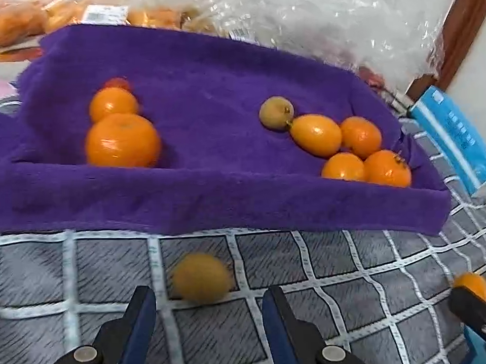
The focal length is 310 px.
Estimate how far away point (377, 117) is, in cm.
28.7
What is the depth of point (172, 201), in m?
0.145
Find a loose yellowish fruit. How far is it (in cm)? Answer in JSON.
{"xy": [201, 277], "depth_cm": 13.2}
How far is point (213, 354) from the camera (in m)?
0.126
